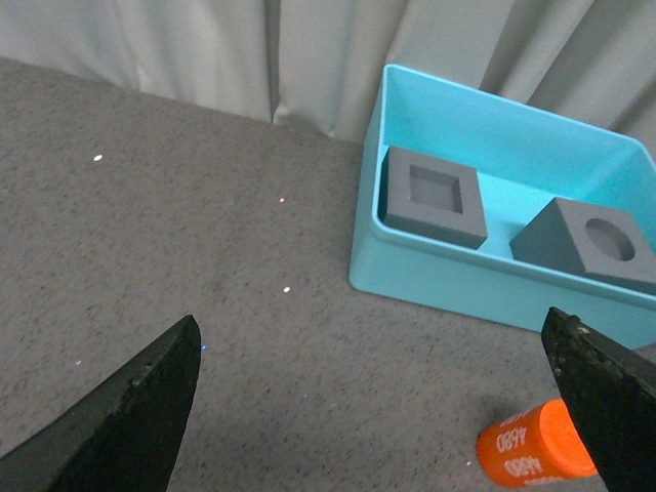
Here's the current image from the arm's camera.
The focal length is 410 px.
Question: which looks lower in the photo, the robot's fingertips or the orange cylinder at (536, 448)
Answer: The orange cylinder at (536, 448).

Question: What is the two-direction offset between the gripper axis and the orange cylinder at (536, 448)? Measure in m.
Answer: 0.124 m to the right; 0.172 m down.

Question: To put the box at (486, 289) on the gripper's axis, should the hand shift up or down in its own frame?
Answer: Down.

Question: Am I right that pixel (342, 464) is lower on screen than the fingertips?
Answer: Yes.

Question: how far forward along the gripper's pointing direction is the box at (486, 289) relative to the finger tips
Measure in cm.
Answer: 20.5 cm.

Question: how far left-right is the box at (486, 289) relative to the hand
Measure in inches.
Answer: 4.9 in to the right.

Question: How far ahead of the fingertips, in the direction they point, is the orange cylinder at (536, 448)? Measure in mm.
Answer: 83 mm.

